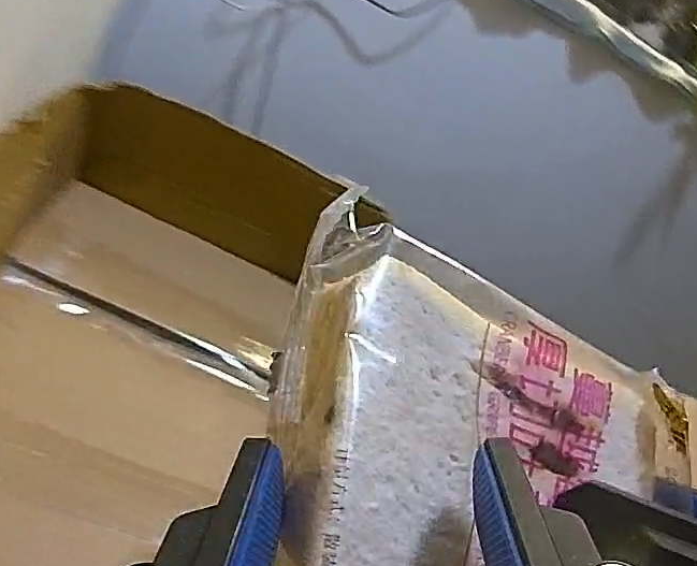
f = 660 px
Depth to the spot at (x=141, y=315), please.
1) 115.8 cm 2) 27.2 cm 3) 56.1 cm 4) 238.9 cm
2
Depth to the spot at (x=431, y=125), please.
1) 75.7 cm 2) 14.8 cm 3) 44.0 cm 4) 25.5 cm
1
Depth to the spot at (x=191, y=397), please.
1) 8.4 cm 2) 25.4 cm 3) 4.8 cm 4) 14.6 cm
2
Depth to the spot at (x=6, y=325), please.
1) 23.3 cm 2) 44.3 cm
1
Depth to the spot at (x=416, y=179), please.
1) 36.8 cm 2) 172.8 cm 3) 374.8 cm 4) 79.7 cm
4
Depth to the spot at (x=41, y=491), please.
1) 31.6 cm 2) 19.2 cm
2
